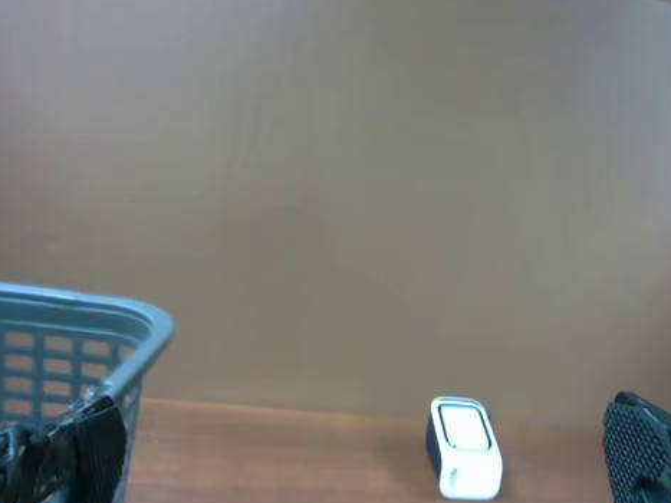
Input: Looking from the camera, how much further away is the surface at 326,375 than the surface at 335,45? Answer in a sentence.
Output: The extra depth of the surface at 326,375 over the surface at 335,45 is 0.138m.
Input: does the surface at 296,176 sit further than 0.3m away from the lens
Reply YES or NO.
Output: YES
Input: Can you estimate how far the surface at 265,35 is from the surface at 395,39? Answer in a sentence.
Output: From the surface at 395,39 to the surface at 265,35 it is 0.184m.
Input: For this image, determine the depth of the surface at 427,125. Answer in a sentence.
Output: The camera's distance to the surface at 427,125 comes out to 0.694m.
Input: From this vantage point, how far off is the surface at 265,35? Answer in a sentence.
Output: Seen from the camera, the surface at 265,35 lies at a depth of 0.658m.
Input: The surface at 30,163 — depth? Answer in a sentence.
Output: The distance from the camera to the surface at 30,163 is 0.700m.
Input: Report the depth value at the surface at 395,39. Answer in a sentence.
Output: The picture puts the surface at 395,39 at a depth of 0.661m.
